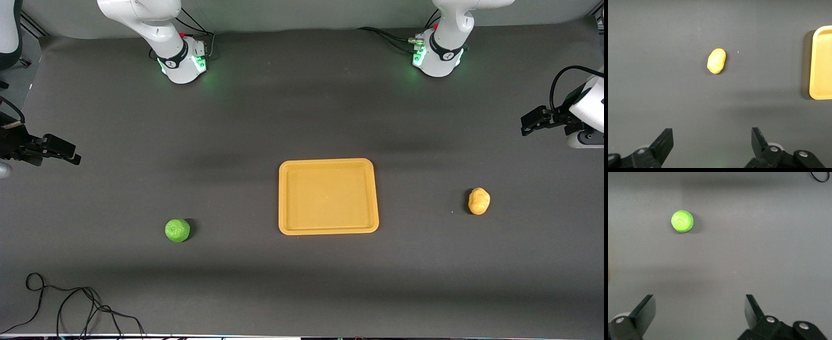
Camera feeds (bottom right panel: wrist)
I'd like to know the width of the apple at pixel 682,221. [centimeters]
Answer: Close to 7.5 cm.
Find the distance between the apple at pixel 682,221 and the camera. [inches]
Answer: I'd estimate 19.8 in.
